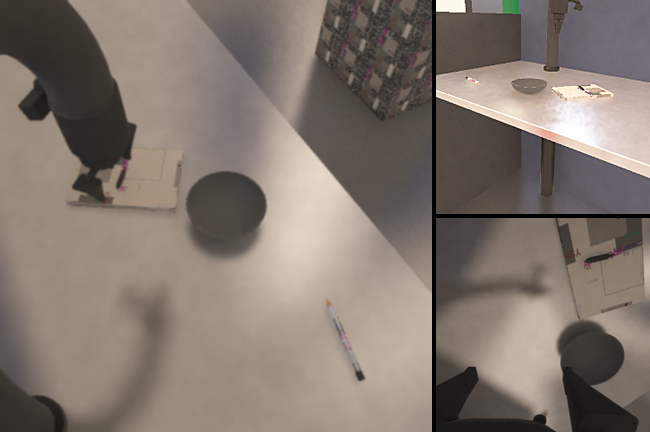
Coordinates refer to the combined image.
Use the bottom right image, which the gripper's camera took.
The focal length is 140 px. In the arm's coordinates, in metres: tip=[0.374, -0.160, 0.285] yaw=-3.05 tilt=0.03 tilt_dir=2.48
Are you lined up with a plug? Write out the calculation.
Plug: at (599, 257)
Spot straight below the gripper: (532, 307)
Offset right in the image ≈ 0.125 m
Offset up in the image ≈ 0.095 m
Image right, in the arm's axes = (cos(yaw), sin(yaw)) = (cos(-3.05), sin(-3.05)) = (-0.996, -0.091)
Image up, in the arm's axes = (-sin(yaw), cos(yaw)) = (0.091, -0.996)
Move = offset right × image right + offset up × image up = 0.125 × (-0.996, -0.091) + 0.095 × (0.091, -0.996) = (-0.116, -0.106) m
Target = tip + move = (0.374, -0.160) + (-0.116, -0.106) = (0.258, -0.266) m
Distance to move = √((-0.116)² + (-0.106)²) = 0.157 m
Lined up (within 0.02 m)? 0.157 ≥ 0.02, so no
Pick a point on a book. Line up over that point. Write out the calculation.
Book: at (607, 275)
Spot straight below the gripper: (532, 307)
Offset right in the image ≈ 0.151 m
Offset up in the image ≈ 0.065 m
Image right, in the arm's axes = (cos(yaw), sin(yaw)) = (cos(-3.05), sin(-3.05)) = (-0.996, -0.091)
Image up, in the arm's axes = (-sin(yaw), cos(yaw)) = (0.091, -0.996)
Move = offset right × image right + offset up × image up = 0.151 × (-0.996, -0.091) + 0.065 × (0.091, -0.996) = (-0.144, -0.078) m
Target = tip + move = (0.374, -0.160) + (-0.144, -0.078) = (0.230, -0.238) m
Distance to move = √((-0.144)² + (-0.078)²) = 0.164 m
Lined up to begin with (within 0.02 m)? 0.164 ≥ 0.02, so no
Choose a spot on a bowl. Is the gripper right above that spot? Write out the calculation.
Bowl: at (594, 356)
Spot straight below the gripper: (532, 307)
Offset right in the image ≈ 0.151 m
Offset up in the image ≈ -0.128 m
Image right, in the arm's axes = (cos(yaw), sin(yaw)) = (cos(-3.05), sin(-3.05)) = (-0.996, -0.091)
Image up, in the arm's axes = (-sin(yaw), cos(yaw)) = (0.091, -0.996)
Move = offset right × image right + offset up × image up = 0.151 × (-0.996, -0.091) + (-0.128) × (0.091, -0.996) = (-0.162, 0.114) m
Target = tip + move = (0.374, -0.160) + (-0.162, 0.114) = (0.212, -0.046) m
Distance to move = √((-0.162)² + 0.114²) = 0.198 m
Lined up (within 0.02 m)? 0.198 ≥ 0.02, so no
